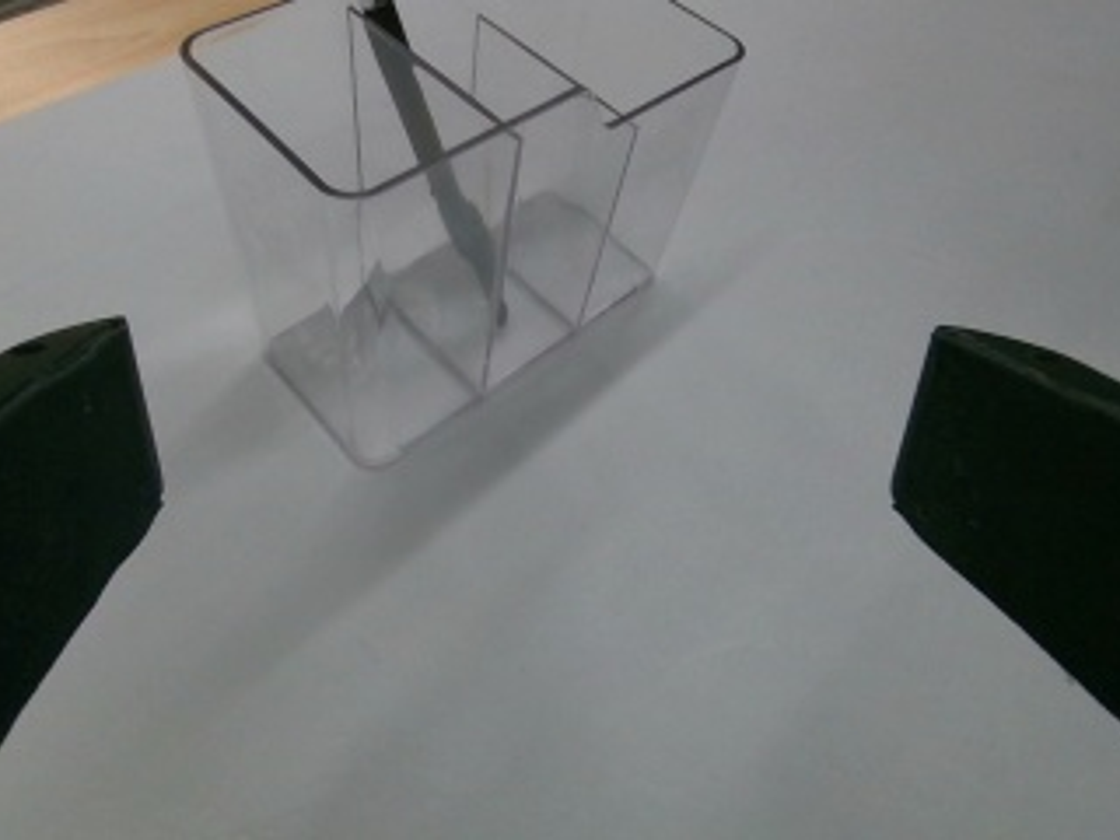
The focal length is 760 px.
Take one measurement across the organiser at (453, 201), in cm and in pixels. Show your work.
True size ≈ 12.9 cm
Edges: (240, 258), (707, 134)
Apparent size = √((707 - 240)² + (258 - 134)²) = 483 px
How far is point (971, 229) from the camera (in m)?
0.296
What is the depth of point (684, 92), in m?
0.184
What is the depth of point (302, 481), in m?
0.216
